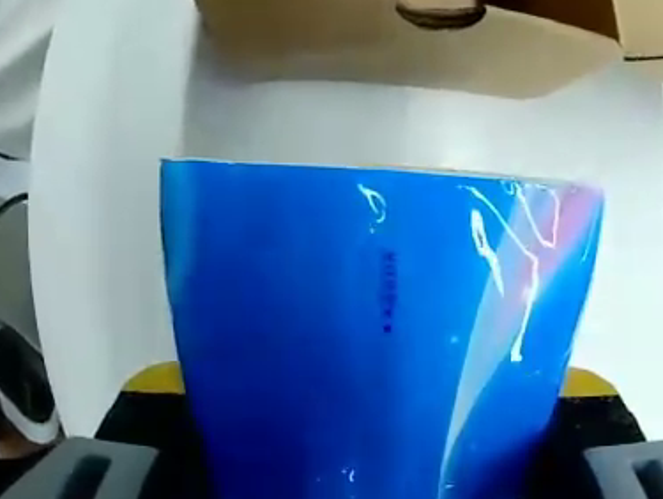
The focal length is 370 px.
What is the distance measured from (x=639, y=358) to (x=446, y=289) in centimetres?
28.0

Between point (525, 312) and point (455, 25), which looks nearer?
point (525, 312)

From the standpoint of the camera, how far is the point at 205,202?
0.214 ft

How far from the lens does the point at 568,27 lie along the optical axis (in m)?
0.090

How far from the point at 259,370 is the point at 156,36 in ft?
0.645

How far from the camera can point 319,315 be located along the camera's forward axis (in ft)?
0.216

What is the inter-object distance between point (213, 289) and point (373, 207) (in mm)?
33

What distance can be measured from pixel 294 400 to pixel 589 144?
226mm

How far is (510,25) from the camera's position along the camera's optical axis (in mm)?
93

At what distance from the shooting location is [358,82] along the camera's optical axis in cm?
17.8

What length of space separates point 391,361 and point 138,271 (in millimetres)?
174

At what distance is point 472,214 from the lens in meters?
0.062

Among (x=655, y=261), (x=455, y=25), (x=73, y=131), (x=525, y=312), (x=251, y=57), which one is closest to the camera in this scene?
(x=525, y=312)

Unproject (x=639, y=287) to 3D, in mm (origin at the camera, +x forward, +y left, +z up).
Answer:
(203, -221, -37)

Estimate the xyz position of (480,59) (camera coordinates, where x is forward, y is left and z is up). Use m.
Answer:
(0.127, -0.059, 0.075)

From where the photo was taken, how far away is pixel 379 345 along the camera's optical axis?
0.215ft

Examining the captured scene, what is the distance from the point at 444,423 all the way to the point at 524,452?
0.025 meters

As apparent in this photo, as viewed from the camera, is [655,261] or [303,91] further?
[655,261]

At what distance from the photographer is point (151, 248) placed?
190 mm

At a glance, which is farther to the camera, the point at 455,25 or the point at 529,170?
the point at 529,170

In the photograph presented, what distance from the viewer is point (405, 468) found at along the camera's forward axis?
2.66 inches

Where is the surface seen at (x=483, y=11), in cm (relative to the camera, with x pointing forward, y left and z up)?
(9.0, -4.6, 7.1)

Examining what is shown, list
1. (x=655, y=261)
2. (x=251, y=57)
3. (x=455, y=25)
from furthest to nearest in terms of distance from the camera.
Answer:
(x=655, y=261) > (x=251, y=57) > (x=455, y=25)
